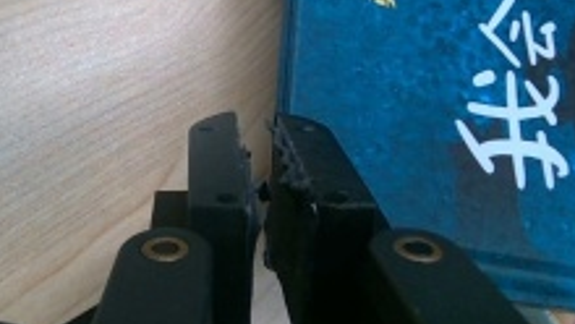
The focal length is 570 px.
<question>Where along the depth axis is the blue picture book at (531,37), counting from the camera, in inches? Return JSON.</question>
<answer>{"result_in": 6.2}</answer>
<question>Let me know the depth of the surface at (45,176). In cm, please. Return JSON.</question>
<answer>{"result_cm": 12.3}</answer>
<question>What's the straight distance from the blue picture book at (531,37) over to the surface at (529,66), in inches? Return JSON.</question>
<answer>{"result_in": 0.3}</answer>
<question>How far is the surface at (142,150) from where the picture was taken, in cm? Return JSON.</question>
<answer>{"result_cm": 13.4}</answer>
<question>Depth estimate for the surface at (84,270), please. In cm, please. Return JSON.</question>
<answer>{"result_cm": 12.3}</answer>
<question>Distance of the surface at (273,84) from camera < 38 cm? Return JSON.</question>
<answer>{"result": true}</answer>
